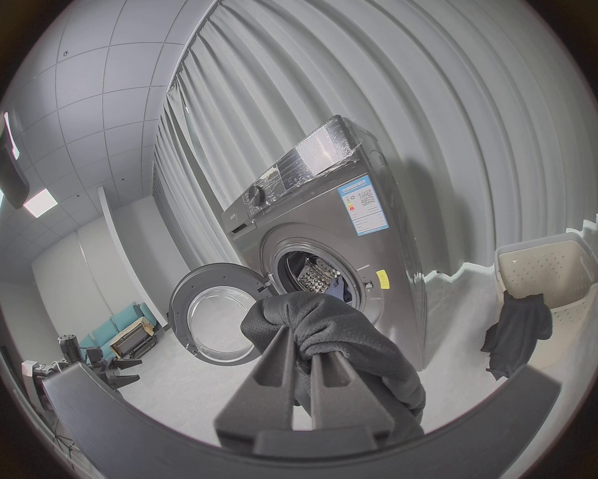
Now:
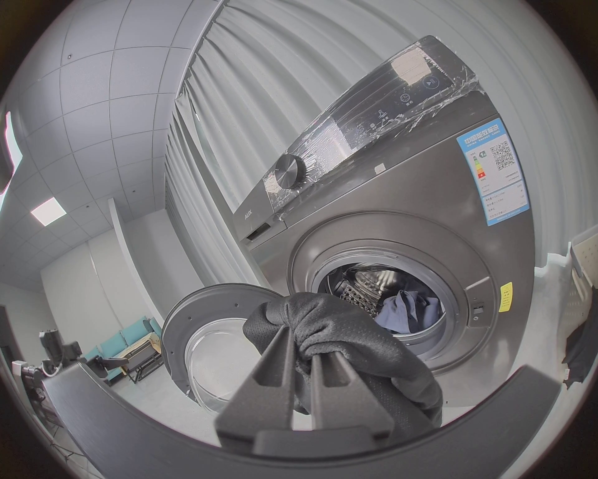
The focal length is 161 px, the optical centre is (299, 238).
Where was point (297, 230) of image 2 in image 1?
[262, 229]
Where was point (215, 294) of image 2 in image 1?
[207, 271]
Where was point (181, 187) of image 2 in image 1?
[170, 176]
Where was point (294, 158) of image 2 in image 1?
[259, 188]
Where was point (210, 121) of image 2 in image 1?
[200, 118]
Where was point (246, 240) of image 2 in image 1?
[231, 233]
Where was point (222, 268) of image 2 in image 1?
[209, 254]
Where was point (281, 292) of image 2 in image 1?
[255, 270]
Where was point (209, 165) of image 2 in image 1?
[198, 159]
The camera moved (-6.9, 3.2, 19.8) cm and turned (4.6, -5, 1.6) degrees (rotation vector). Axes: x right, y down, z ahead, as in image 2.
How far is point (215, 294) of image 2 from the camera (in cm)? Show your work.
Same point in image 1: (207, 271)
Lens distortion: too large to triangulate
Estimated depth ≈ 36.1 cm
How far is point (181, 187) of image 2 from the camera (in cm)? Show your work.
Same point in image 1: (170, 176)
Lens distortion: too large to triangulate
Estimated depth ≈ 186.3 cm
